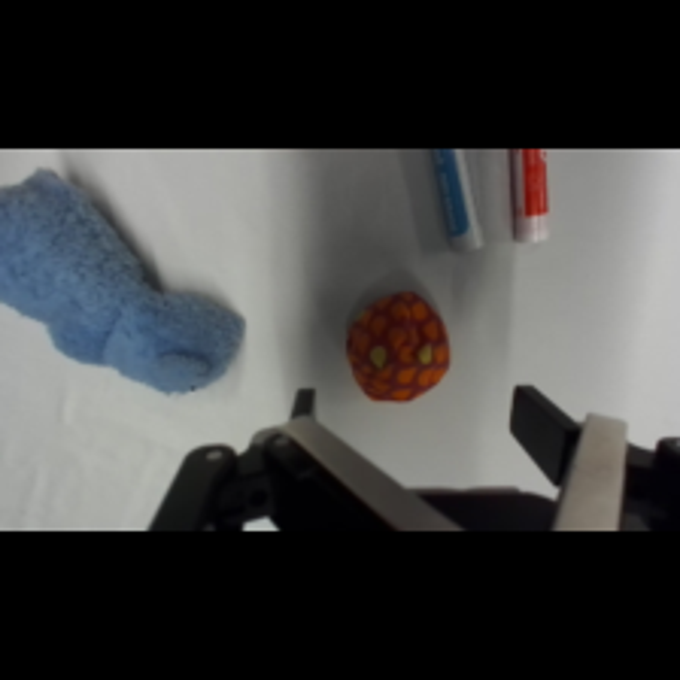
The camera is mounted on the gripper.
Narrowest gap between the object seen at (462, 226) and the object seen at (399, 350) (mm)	40mm
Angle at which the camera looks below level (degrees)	74°
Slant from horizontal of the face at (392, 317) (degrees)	37°
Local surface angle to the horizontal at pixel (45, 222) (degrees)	57°
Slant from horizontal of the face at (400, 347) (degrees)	17°
